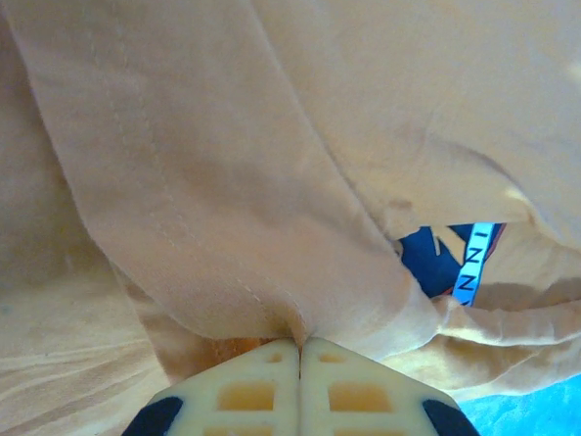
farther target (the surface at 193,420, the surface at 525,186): the surface at 525,186
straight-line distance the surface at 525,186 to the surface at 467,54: 3.7 inches
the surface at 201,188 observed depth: 4.6 inches
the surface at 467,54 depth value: 7.1 inches
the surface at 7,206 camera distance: 4.2 inches
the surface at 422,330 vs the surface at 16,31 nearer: the surface at 16,31
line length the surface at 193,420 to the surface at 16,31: 3.9 inches
